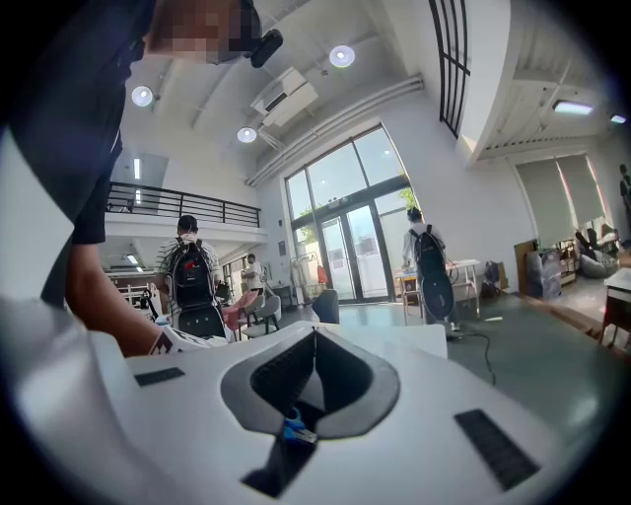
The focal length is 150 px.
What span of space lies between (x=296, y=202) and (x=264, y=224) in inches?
53.22

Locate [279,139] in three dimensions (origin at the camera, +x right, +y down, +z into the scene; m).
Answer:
(-1.305, -3.945, 4.274)

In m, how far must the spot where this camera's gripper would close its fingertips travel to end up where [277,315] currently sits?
1.924

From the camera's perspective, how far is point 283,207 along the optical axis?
14.739ft

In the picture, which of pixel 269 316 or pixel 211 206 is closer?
pixel 269 316

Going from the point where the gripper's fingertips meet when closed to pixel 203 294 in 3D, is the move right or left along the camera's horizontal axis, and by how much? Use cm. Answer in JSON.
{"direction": "left", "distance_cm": 88.0}

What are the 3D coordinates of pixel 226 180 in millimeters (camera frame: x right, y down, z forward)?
(-2924, -2368, 4053)

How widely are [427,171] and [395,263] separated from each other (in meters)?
2.044

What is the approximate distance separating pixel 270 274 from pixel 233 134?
485.6 cm

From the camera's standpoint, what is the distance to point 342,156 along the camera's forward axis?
3670mm

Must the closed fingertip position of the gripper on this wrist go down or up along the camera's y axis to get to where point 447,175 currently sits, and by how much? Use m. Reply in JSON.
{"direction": "up", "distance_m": 1.594}

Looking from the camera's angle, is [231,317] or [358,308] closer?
[231,317]

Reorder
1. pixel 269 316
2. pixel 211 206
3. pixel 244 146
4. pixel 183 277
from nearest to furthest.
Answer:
pixel 183 277, pixel 269 316, pixel 211 206, pixel 244 146

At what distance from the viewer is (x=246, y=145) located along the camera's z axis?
4.262m

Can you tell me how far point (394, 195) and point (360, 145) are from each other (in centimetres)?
174.9

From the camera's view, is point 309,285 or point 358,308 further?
point 309,285

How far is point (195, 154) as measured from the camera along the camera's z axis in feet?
10.570

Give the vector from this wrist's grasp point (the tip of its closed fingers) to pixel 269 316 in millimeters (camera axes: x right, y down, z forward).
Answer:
(-600, 721, 1655)

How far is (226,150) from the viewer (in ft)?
13.174

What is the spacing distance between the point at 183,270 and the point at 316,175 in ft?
13.916

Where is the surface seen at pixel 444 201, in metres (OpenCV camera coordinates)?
(2.376, -1.003, 2.224)

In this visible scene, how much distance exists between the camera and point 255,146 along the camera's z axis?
4.405 metres

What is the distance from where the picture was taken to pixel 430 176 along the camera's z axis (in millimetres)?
2329

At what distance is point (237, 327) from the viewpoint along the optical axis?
2.248 metres

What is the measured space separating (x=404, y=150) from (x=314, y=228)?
2.968 metres

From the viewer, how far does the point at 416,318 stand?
80.14 inches

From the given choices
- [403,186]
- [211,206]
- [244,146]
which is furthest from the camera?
[244,146]
